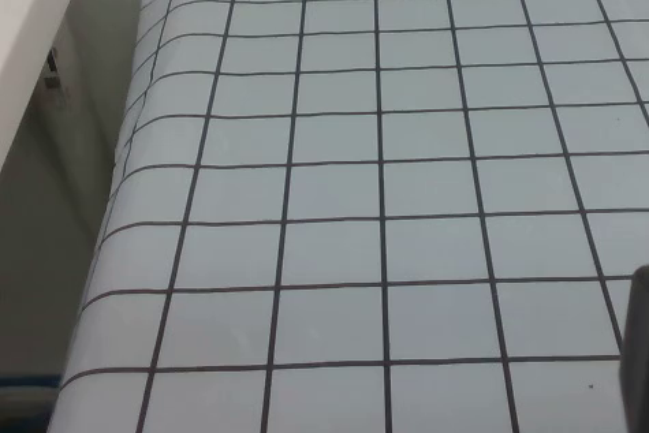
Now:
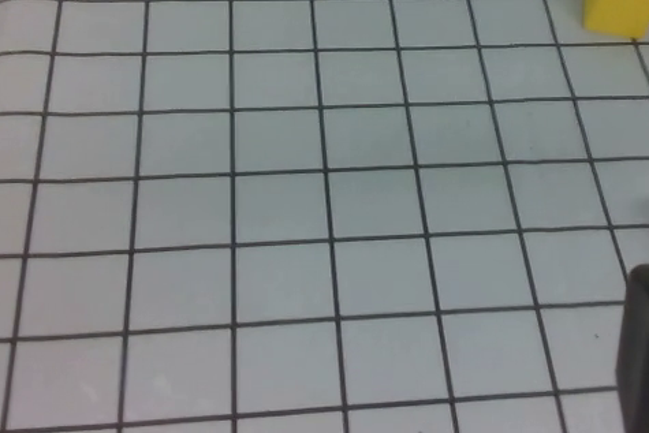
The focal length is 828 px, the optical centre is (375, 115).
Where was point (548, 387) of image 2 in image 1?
out of view
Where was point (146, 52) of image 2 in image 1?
[300, 71]
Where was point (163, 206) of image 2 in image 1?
[314, 187]
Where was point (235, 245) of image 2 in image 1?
[384, 218]
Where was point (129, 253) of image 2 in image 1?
[281, 223]
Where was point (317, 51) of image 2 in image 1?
[460, 67]
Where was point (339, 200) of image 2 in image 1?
[488, 182]
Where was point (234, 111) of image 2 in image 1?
[381, 113]
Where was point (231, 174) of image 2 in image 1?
[379, 161]
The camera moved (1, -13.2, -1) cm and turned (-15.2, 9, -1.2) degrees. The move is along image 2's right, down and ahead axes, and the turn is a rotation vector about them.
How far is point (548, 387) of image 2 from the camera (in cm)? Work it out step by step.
Match in image 1: out of view, so can't triangulate
Depth ≈ 41.0 cm
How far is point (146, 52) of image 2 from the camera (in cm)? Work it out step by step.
Match in image 1: (300, 71)
Lens distortion: small
Corrected for the turn = (300, 71) rotated by (15.2, -9, 1.2) degrees = (161, -166)
Parallax in y = -166 - 52 = -218 px
Pixels from centre = -166 - 115 = -281 px
Depth = (focal length × move down - pixels from centre × move ahead) / parallax = (828 × (-13.2) - (-281) × (-1)) / (-218) = (-10929.6 - 281) / (-218) = -11210.6 / (-218) = 51.4 cm
